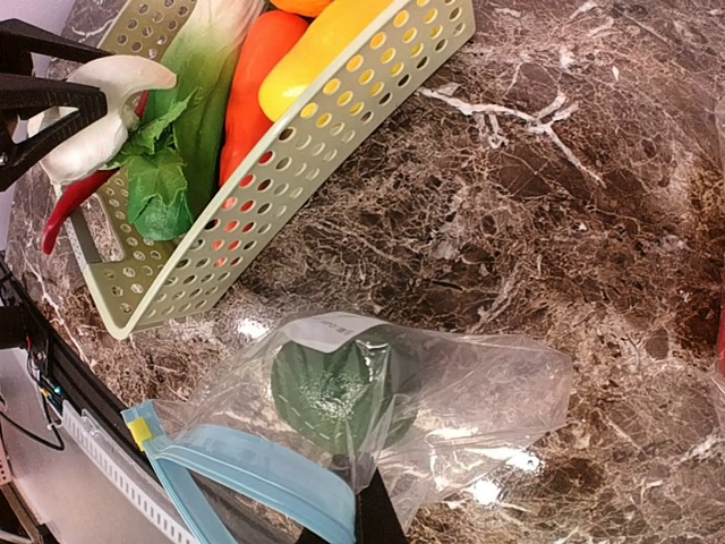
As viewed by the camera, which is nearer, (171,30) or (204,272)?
(204,272)

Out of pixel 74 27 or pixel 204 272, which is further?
pixel 74 27

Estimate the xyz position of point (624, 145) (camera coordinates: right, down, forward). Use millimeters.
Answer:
(149, -69, 168)

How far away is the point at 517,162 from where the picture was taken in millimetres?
193

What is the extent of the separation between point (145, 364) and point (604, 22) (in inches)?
17.25

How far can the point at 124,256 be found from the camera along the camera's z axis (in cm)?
24.9

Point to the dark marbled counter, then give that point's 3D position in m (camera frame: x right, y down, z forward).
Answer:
(544,204), at (0.103, -0.036, 0.188)

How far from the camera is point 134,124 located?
18.7cm

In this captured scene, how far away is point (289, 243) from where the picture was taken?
9.82 inches

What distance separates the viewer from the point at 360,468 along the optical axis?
82 millimetres

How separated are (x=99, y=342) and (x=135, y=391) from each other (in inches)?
2.96

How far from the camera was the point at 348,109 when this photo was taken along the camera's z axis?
183mm

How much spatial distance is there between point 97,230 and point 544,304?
36.6cm

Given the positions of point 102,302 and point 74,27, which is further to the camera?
point 74,27

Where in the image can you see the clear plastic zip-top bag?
(487,380)

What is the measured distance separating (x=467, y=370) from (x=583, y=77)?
0.591 ft

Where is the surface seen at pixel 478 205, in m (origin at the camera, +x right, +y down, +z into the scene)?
(0.069, -0.037, 0.203)

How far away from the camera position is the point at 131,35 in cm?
23.3

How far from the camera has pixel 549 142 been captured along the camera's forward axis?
18.5 centimetres
